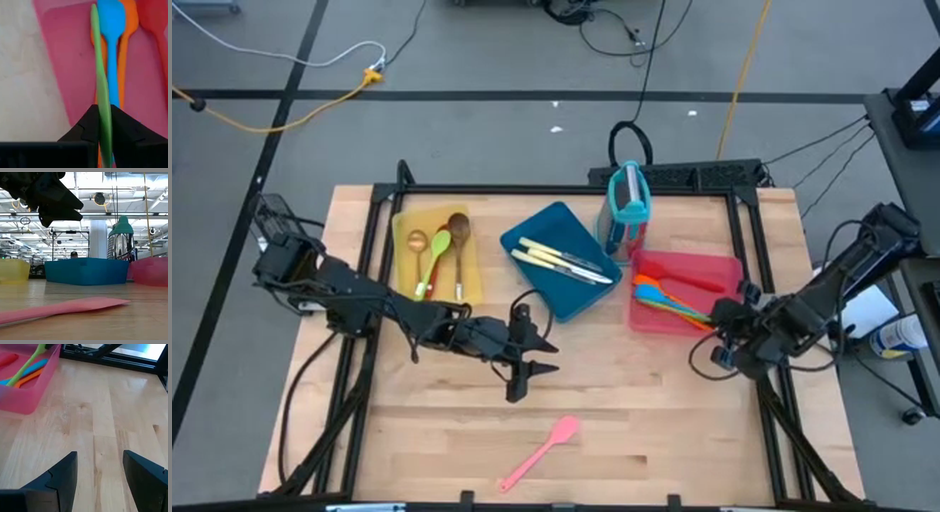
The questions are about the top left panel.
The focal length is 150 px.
Question: how far is the hand from the red spatula seen at (165, 55) at the finger tips
A. 8 cm
B. 56 cm
C. 15 cm
D. 29 cm
Answer: C

Question: If the end effector wanted to touch the orange spatula seen at (126, 38), how should it shift along each of its own axes?
A. left: 4 cm; down: 4 cm; forward: 12 cm
B. left: 4 cm; up: 4 cm; forward: 12 cm
C. right: 4 cm; down: 4 cm; forward: 12 cm
D. right: 4 cm; up: 4 cm; forward: 12 cm
Answer: D

Question: How close are the fingertips to the blue spatula seen at (111, 42), distance-wise?
A. 47 cm
B. 11 cm
C. 23 cm
Answer: B

